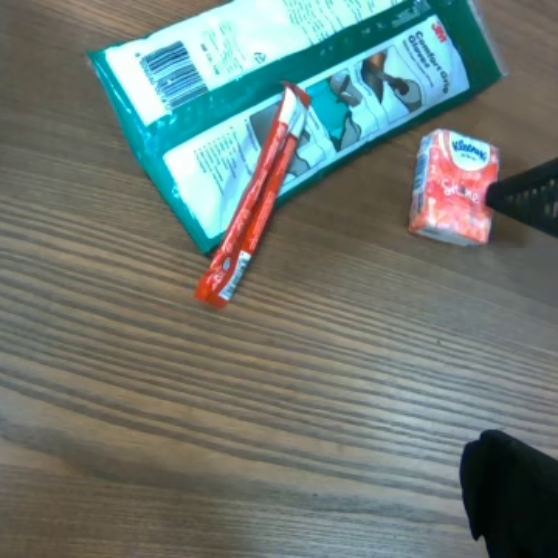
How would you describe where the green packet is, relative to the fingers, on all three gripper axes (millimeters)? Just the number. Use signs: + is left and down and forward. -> [28, -12, 247]
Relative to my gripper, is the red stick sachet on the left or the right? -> right
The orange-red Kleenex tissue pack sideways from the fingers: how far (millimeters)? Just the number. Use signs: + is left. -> -153
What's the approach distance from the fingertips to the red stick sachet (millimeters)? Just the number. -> 234
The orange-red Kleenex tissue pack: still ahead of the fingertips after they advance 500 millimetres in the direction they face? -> no
